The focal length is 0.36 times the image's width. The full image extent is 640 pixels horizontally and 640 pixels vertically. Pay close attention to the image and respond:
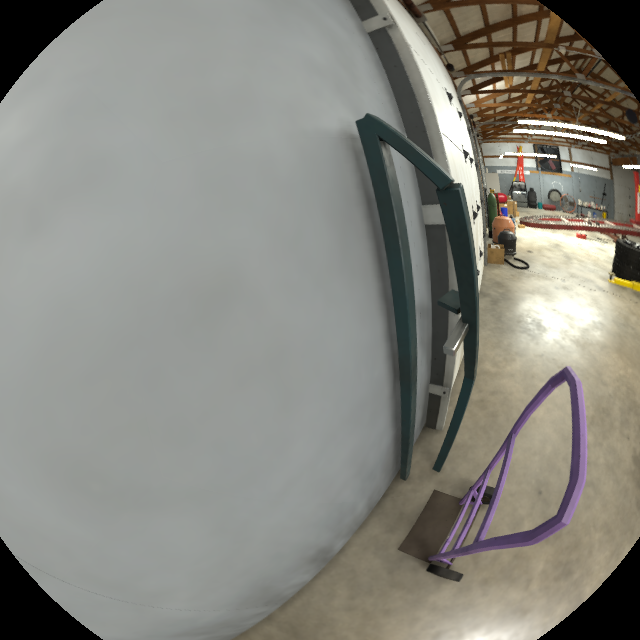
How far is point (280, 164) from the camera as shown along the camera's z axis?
0.921ft

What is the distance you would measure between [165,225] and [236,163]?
0.120 meters

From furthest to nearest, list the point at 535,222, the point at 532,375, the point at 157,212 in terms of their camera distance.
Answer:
the point at 535,222, the point at 532,375, the point at 157,212

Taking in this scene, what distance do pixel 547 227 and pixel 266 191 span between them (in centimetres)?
778.3

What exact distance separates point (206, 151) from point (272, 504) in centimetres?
60.0

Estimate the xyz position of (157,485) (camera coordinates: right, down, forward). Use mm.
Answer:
(-215, 219, 199)

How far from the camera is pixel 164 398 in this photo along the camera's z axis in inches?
8.42

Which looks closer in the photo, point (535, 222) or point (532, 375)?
point (532, 375)

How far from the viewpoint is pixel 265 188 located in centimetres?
27.3

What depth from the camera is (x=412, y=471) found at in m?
1.046

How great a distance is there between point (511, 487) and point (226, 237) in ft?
5.150

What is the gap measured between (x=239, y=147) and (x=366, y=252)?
326 millimetres

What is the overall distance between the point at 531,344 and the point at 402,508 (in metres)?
1.749

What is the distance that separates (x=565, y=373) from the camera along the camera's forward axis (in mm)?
261

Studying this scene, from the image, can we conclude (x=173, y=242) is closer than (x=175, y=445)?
Yes

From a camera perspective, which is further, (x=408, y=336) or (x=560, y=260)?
(x=560, y=260)

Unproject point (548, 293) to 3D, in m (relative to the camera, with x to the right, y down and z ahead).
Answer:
(2.909, -0.337, 1.933)

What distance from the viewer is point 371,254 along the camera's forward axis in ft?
1.603

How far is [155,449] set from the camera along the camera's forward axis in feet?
0.665

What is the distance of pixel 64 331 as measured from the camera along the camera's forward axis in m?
0.124

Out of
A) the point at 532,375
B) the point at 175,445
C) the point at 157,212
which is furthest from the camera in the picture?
the point at 532,375

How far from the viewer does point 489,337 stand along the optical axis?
174.8cm

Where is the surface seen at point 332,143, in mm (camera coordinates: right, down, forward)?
(23, -330, 348)
